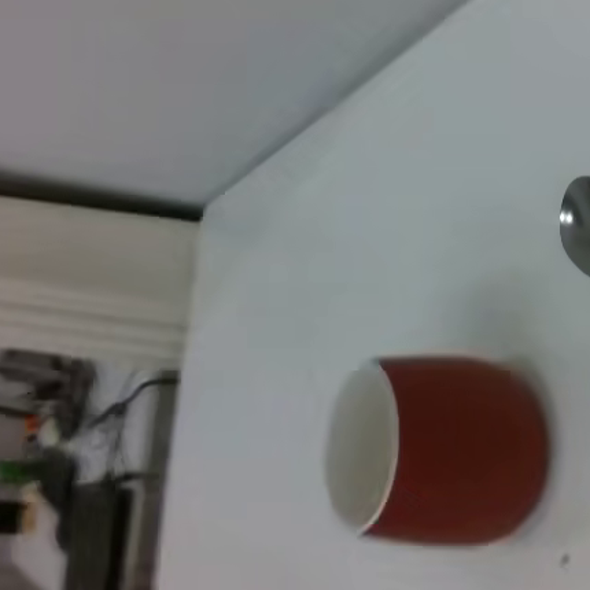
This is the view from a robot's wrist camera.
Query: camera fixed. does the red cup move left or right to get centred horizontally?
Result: Left.
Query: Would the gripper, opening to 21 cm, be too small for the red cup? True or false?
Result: False.
